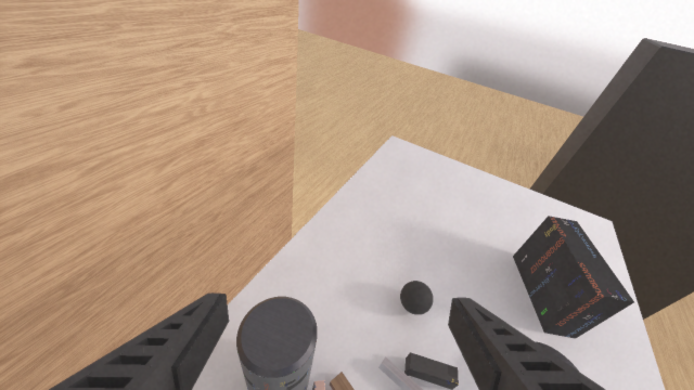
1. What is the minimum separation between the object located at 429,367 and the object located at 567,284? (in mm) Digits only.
165
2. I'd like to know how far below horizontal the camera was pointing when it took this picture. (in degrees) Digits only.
41
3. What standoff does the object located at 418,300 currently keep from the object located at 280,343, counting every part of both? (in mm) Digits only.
141
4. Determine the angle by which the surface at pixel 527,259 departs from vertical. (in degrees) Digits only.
0
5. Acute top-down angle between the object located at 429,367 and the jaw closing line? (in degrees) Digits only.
14
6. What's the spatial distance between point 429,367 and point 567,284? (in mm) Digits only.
221
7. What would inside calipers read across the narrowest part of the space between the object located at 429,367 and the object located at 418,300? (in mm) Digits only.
51
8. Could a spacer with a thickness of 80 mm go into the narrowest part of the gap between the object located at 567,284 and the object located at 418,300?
Yes
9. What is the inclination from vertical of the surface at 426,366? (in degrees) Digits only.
89
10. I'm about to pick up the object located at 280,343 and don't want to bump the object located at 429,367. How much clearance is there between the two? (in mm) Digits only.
112
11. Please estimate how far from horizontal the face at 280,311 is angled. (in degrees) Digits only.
0
